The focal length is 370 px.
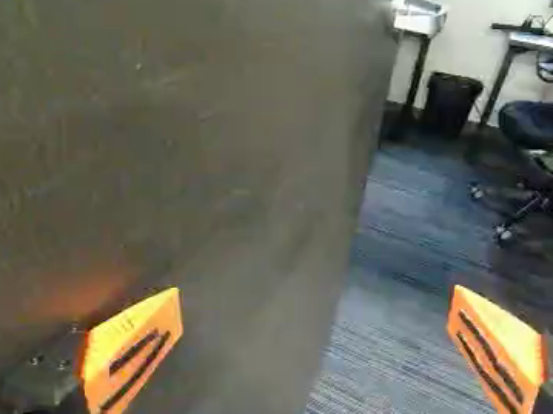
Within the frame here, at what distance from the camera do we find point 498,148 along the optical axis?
2561 mm

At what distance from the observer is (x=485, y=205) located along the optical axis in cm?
192.0

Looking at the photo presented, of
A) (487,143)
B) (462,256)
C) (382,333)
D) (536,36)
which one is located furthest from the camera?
(487,143)

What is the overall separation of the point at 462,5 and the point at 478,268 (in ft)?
6.397

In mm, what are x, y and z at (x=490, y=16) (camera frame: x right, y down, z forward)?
(1453, -1299, 2385)

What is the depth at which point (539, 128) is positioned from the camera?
1485 millimetres

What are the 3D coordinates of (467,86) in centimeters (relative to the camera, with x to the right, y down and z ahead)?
(135.7, -85.5, 251.0)

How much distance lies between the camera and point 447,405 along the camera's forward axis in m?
1.018

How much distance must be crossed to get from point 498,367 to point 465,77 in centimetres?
299.8

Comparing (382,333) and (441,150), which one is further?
(441,150)

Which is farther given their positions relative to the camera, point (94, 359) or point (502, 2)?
point (502, 2)

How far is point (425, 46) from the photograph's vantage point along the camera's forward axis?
257.3 cm

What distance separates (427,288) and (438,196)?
0.754 metres

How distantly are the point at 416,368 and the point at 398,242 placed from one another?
635 mm

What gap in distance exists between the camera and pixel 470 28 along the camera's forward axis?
248.3 centimetres

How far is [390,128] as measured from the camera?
2714mm

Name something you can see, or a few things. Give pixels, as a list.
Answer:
- dark door (139, 62)

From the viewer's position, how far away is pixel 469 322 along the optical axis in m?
0.151
